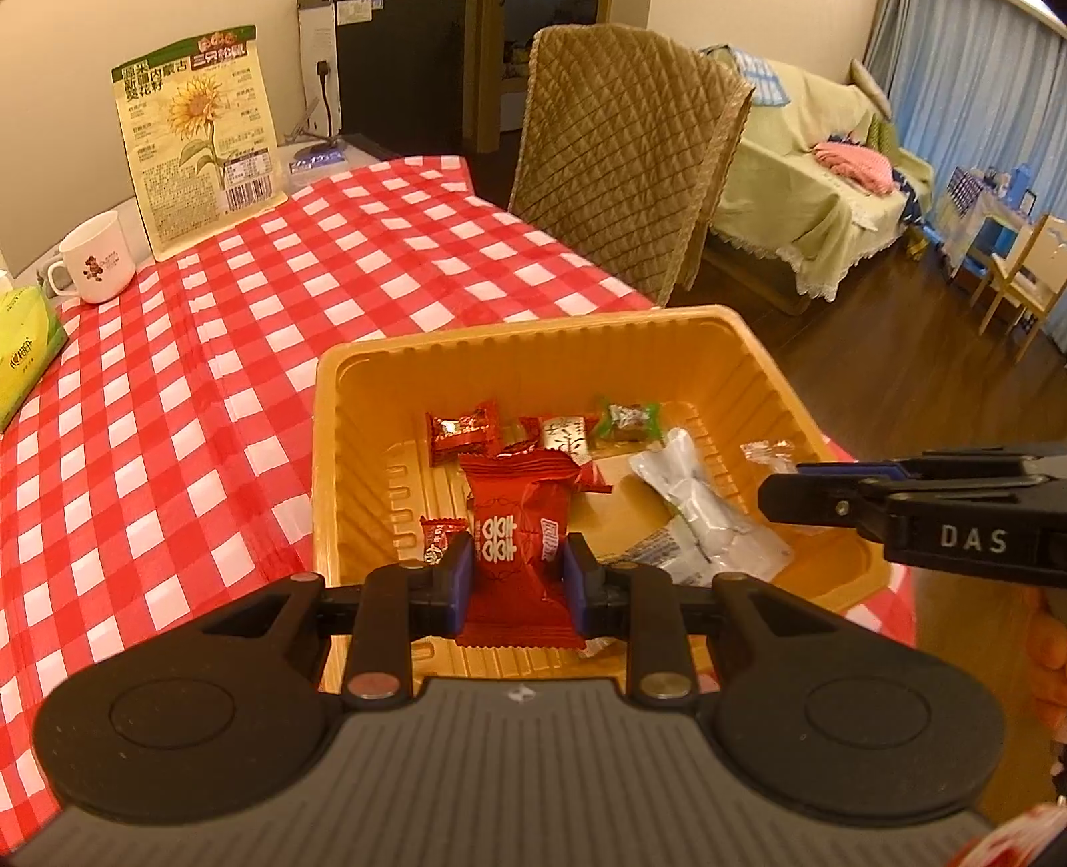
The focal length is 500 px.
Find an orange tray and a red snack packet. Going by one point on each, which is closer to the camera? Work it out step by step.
Orange tray: at (717, 383), depth ~ 32.5 cm
Red snack packet: at (520, 492), depth ~ 14.4 cm
Depths: 14.4 < 32.5
Answer: red snack packet
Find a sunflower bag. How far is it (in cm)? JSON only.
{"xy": [194, 109], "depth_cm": 40.6}
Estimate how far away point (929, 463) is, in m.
0.150
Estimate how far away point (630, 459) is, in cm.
29.8
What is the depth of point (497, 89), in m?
2.449
